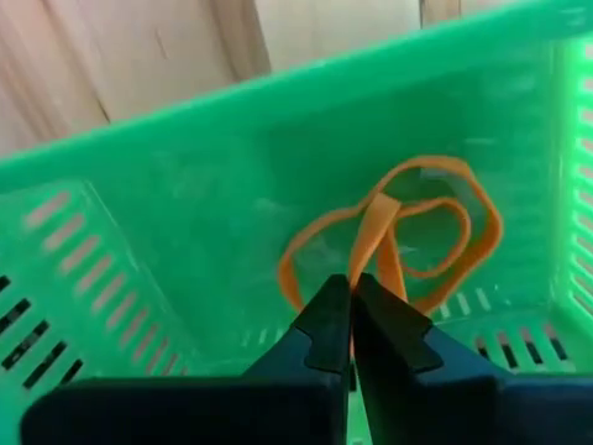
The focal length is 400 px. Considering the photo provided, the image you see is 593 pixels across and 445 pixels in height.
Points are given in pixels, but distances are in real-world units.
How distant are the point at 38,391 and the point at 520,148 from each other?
5.05 inches

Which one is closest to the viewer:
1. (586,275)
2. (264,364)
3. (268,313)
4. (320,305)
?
(264,364)

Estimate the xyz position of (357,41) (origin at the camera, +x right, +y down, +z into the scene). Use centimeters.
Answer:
(1.4, -4.1, 9.0)

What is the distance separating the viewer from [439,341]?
0.067 m

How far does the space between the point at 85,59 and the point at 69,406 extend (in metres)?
0.087

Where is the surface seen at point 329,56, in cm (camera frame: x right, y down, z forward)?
(0.8, -3.8, 9.2)

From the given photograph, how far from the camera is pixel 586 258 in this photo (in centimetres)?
10.2

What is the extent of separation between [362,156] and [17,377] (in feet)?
0.306

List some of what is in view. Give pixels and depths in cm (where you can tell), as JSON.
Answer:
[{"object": "green basket", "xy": [162, 210], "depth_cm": 11.4}, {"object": "orange-tan band", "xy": [408, 235]}]

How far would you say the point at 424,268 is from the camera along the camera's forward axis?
0.117m

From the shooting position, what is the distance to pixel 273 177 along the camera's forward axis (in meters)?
0.106

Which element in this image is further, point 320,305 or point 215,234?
point 215,234

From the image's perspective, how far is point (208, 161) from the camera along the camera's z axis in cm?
10.5

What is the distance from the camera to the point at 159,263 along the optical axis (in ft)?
0.407

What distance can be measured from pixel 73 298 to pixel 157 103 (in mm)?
54

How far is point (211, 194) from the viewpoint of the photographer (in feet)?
0.362

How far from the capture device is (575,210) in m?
0.100

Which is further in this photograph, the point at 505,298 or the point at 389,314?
the point at 505,298
